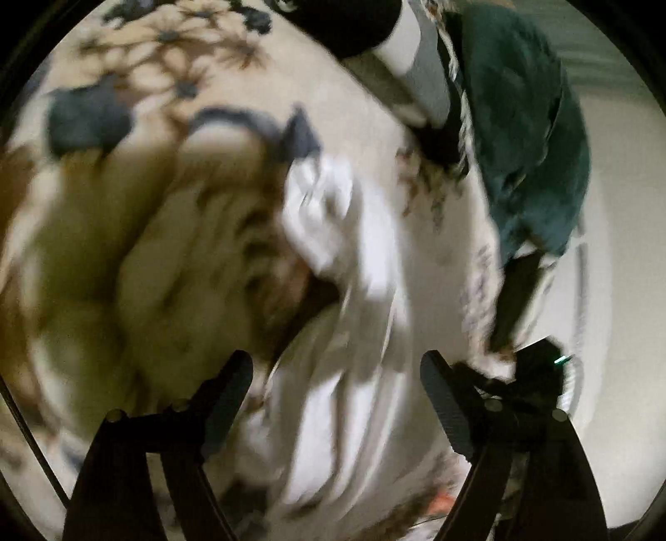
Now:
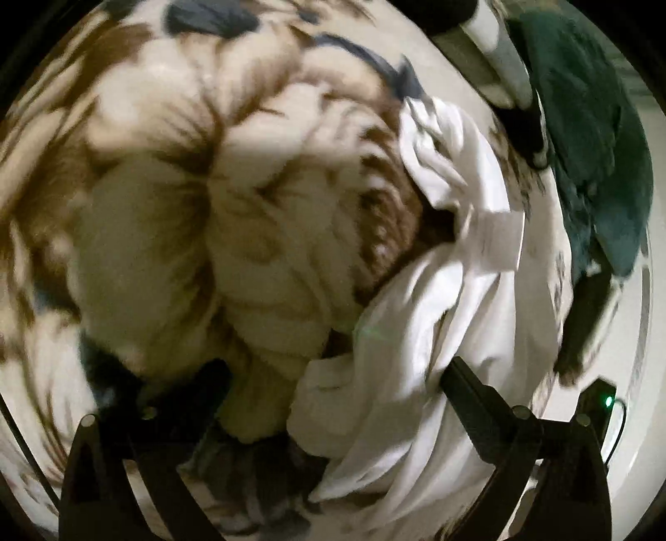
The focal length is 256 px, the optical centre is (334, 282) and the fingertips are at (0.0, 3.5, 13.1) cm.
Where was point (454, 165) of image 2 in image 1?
[338, 230]
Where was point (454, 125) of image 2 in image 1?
[340, 190]
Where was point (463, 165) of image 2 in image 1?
[347, 230]
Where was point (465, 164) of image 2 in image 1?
[350, 229]
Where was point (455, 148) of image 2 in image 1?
[339, 214]
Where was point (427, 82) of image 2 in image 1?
[322, 126]
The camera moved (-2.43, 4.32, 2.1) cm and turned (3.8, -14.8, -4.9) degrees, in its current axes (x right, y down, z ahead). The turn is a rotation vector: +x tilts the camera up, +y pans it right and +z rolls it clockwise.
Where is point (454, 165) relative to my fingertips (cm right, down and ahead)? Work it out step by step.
In image 1: (338, 230)
Lens distortion: too large to triangulate
Depth by eye ~ 11.6 cm
Right of the camera ~ 6.4 cm
Down from the camera ~ -6.3 cm
Offset = (right, down, depth) - fingertips = (6.4, -6.3, 11.6) - (0.0, 3.5, 13.1) = (6.4, -9.8, -1.5) cm
Between the fingers? no
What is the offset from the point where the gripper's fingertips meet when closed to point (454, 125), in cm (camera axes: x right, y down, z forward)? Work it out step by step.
In image 1: (340, 190)
Lens distortion: too large to triangulate
Depth by eye ~ 11.3 cm
Right of the camera ~ 6.8 cm
Down from the camera ~ -8.9 cm
Offset = (right, down, depth) - fingertips = (6.8, -8.9, 11.3) - (0.0, 3.5, 13.1) = (6.8, -12.4, -1.8) cm
Between the fingers? no
